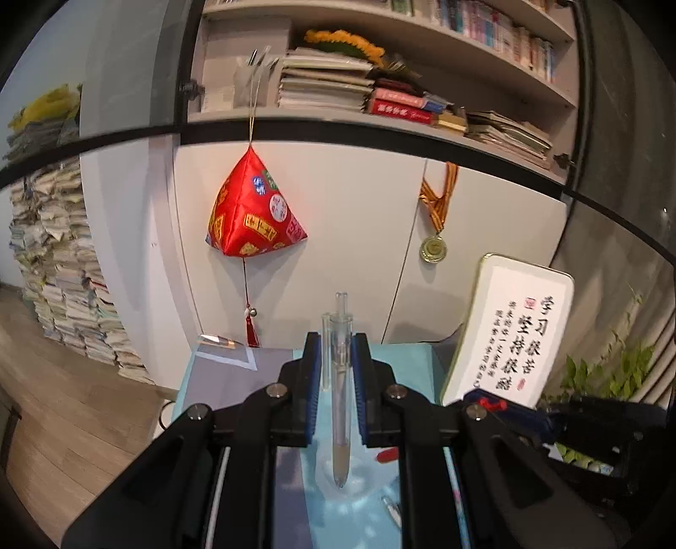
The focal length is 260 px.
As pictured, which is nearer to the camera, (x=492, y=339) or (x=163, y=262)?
(x=492, y=339)

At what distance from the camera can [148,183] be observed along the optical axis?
37.0cm

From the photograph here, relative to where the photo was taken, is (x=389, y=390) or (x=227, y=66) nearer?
(x=389, y=390)

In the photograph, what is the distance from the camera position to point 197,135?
1.355 ft

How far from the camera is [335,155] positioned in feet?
1.481

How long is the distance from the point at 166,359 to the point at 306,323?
45.5cm

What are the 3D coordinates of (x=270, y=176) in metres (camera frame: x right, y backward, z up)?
(-0.121, -0.416, 0.173)

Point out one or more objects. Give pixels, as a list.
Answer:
- clear retractable pen [339, 380]
- clear cup-like holder [350, 481]

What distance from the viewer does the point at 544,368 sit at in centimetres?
29.9

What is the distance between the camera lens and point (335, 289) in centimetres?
61.3

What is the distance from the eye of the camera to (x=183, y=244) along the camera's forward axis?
511 mm

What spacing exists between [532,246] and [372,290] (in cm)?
50.2

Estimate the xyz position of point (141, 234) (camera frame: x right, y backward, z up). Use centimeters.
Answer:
(-41.5, -42.1, 8.6)

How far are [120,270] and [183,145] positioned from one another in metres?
0.330

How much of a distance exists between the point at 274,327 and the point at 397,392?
624mm

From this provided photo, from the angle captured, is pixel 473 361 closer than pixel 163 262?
Yes

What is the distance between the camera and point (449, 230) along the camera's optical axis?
0.555 metres

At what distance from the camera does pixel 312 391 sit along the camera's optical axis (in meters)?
0.080
